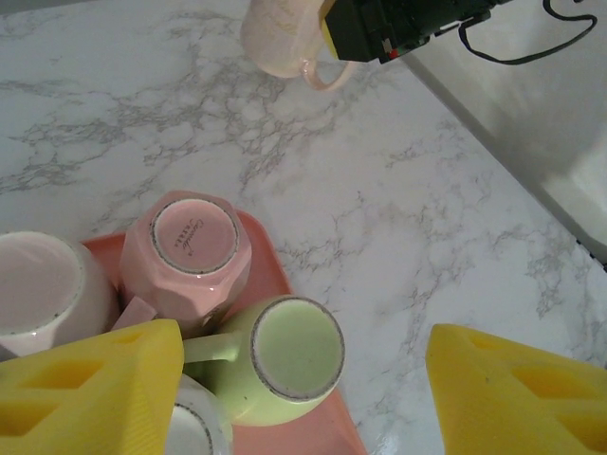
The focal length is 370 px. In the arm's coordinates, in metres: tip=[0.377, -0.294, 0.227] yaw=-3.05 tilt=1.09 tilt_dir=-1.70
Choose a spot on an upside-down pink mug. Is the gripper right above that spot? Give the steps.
Upside-down pink mug: pixel (194, 251)
Where the gripper would land: (217, 389)
Gap right in the picture ≈ -0.024 m
Gap up in the picture ≈ 0.064 m
Picture right, in the arm's axes = (cos(yaw), sin(yaw)) = (cos(-3.05), sin(-3.05)) = (-0.996, -0.091)
Picture up, in the arm's axes = (-sin(yaw), cos(yaw)) = (0.091, -0.996)
Move = gap right × picture right + gap up × picture up = -0.024 × (-0.996, -0.091) + 0.064 × (0.091, -0.996) = (0.030, -0.062) m
New position = tip + move = (0.377, -0.294) + (0.030, -0.062) = (0.407, -0.356) m
Distance to move = √(0.030² + (-0.062)²) = 0.069 m
Lined up (within 0.02 m)? 0.069 ≥ 0.02, so no
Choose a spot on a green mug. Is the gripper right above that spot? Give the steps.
Green mug: pixel (285, 355)
Where the gripper would land: (217, 389)
Gap right in the picture ≈ 0.032 m
Gap up in the picture ≈ 0.017 m
Picture right, in the arm's axes = (cos(yaw), sin(yaw)) = (cos(-3.05), sin(-3.05)) = (-0.996, -0.091)
Picture up, in the arm's axes = (-sin(yaw), cos(yaw)) = (0.091, -0.996)
Move = gap right × picture right + gap up × picture up = 0.032 × (-0.996, -0.091) + 0.017 × (0.091, -0.996) = (-0.030, -0.020) m
New position = tip + move = (0.377, -0.294) + (-0.030, -0.020) = (0.347, -0.314) m
Distance to move = √((-0.030)² + (-0.020)²) = 0.036 m
Lined up (within 0.02 m)? 0.036 ≥ 0.02, so no
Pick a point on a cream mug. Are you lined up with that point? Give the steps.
Cream mug: pixel (279, 34)
Where the gripper would land: (217, 389)
Gap right in the picture ≈ 0.019 m
Gap up in the picture ≈ 0.315 m
Picture right, in the arm's axes = (cos(yaw), sin(yaw)) = (cos(-3.05), sin(-3.05)) = (-0.996, -0.091)
Picture up, in the arm's axes = (-sin(yaw), cos(yaw)) = (0.091, -0.996)
Move = gap right × picture right + gap up × picture up = 0.019 × (-0.996, -0.091) + 0.315 × (0.091, -0.996) = (0.010, -0.315) m
New position = tip + move = (0.377, -0.294) + (0.010, -0.315) = (0.387, -0.609) m
Distance to move = √(0.010² + (-0.315)²) = 0.315 m
Lined up (within 0.02 m)? 0.315 ≥ 0.02, so no
